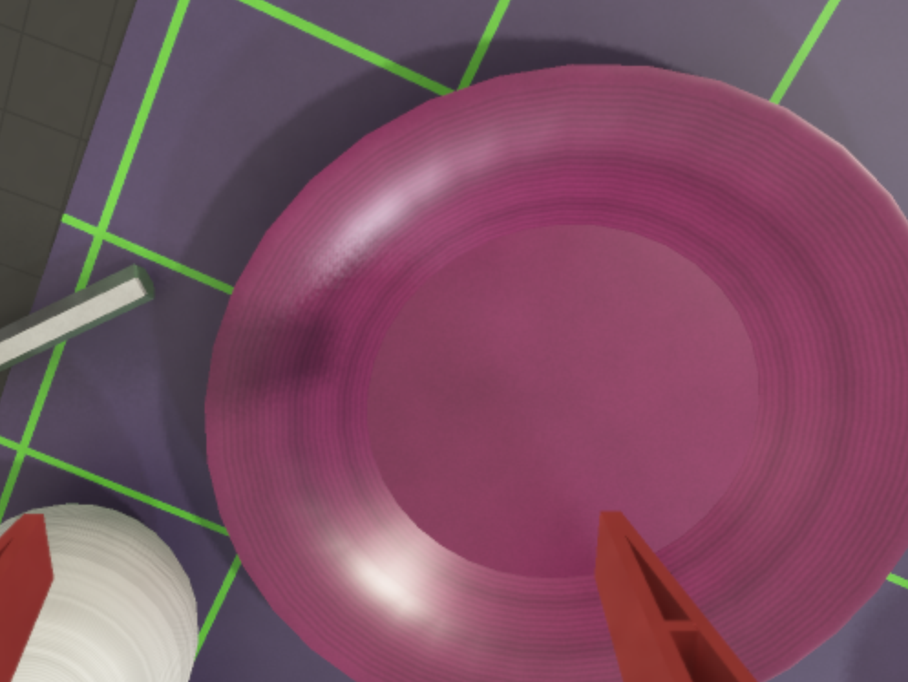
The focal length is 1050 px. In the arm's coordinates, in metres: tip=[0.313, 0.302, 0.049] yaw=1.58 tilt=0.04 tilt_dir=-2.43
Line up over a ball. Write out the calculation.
Ball: pixel (95, 642)
Spot straight below the gripper: (346, 360)
Error right in the picture ~ -0.047 m
Error up in the picture ~ -0.043 m
Picture right, in the arm's axes = (cos(yaw), sin(yaw)) = (cos(1.58), sin(1.58)) = (-0.009, 1.000)
Picture up, in the arm's axes = (-sin(yaw), cos(yaw)) = (-1.000, -0.009)
Move = error right * picture right + error up * picture up = -0.047 * (-0.009, 1.000) + (-0.043) * (-1.000, -0.009) = (0.043, -0.047) m
Goal = tip + move = (0.313, 0.302) + (0.043, -0.047) = (0.356, 0.255) m
Length of the move = sqrt(0.043**2 + (-0.047)**2) = 0.064 m
Lined up to begin with (within 0.02 m)? 0.064 >= 0.02, so no
